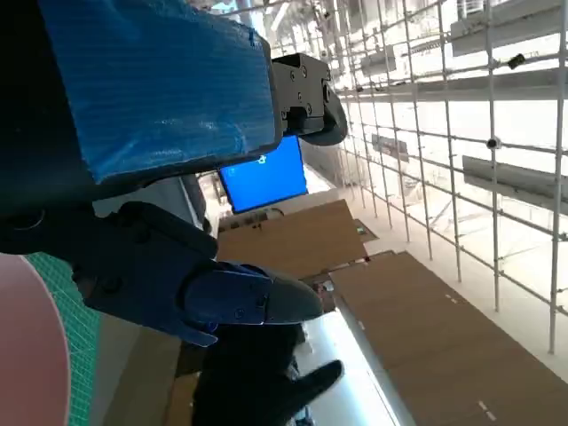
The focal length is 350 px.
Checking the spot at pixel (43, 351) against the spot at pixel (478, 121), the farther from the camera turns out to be the spot at pixel (478, 121).
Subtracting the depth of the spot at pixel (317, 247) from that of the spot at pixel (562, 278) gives -0.93 metres.
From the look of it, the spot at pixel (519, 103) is 2.47 metres from the camera.
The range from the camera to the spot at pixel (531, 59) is 2.25 metres.
